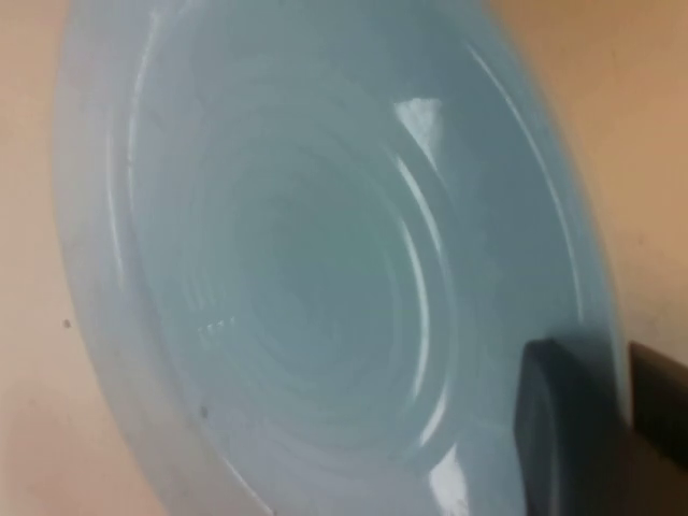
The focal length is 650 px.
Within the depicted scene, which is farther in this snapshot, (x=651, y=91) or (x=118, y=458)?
(x=118, y=458)

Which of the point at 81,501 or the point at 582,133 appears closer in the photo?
the point at 582,133

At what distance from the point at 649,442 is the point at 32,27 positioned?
25.6cm

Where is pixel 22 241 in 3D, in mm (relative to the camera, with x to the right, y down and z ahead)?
(-133, -10, 279)

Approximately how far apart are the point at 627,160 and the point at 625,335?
41 mm

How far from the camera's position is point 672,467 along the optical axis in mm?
75

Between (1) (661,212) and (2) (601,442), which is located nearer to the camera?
(2) (601,442)

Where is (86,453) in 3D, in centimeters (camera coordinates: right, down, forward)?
(-10.5, 7.9, 27.6)

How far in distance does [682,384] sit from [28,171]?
254 mm

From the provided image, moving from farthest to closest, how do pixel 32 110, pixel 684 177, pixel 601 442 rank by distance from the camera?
pixel 32 110
pixel 684 177
pixel 601 442

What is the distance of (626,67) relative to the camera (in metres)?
0.146

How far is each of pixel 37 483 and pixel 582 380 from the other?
0.910 feet

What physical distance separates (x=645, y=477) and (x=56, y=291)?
0.250m

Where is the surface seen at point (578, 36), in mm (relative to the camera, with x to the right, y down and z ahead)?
(56, -52, 149)

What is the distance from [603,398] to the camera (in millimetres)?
91

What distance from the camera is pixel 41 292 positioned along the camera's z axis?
0.277 metres

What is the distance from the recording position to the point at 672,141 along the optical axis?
0.476ft

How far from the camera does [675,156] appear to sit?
0.145m

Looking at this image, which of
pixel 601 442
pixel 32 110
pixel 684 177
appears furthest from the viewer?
pixel 32 110

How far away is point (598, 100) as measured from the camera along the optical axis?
0.152 metres

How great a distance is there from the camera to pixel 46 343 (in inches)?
11.04

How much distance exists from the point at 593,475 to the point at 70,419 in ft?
0.832

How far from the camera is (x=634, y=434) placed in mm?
82
